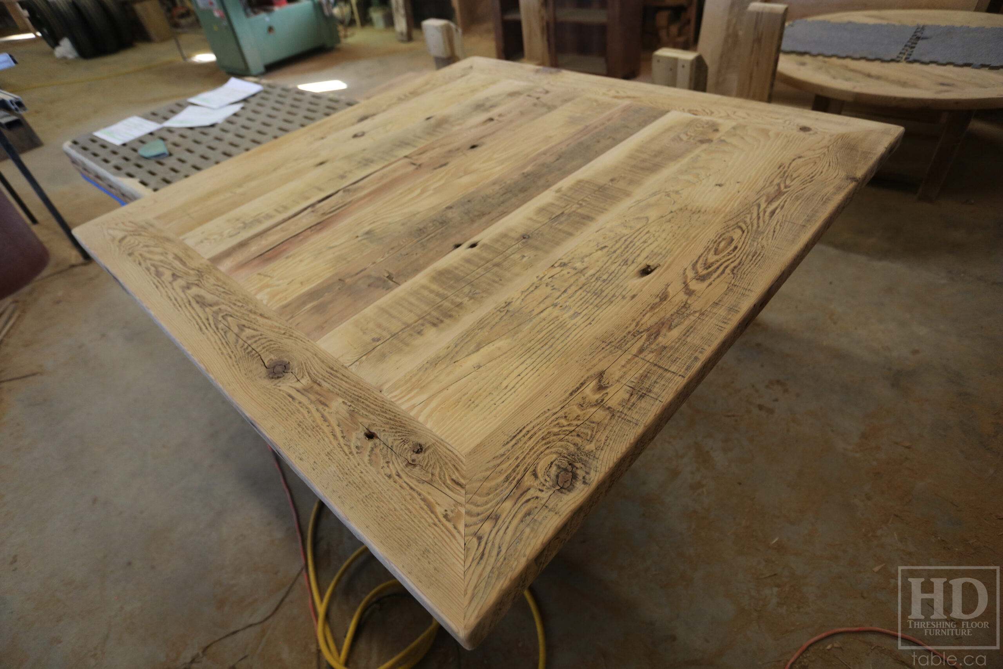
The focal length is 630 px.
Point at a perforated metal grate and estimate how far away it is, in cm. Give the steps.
Position in the image: (198, 142)
Endpoints: (83, 174), (354, 101)
Size in the image = sqrt((354 - 83)^2 + (174 - 101)^2) = 281 px
True size: about 92.1 cm
Depth = focal length * true size / size in the image = 630 * 92.1 / 281 = 206.5 cm
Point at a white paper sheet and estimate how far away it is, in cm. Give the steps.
Position in the image: (201, 115)
Endpoints: (163, 122), (243, 105)
Size in the image = sqrt((243 - 163)^2 + (122 - 105)^2) = 82 px
True size: about 29.0 cm
Depth = focal length * true size / size in the image = 630 * 29.0 / 82 = 222.8 cm
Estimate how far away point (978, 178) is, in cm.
240.9
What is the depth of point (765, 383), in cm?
183.1
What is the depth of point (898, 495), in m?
1.55
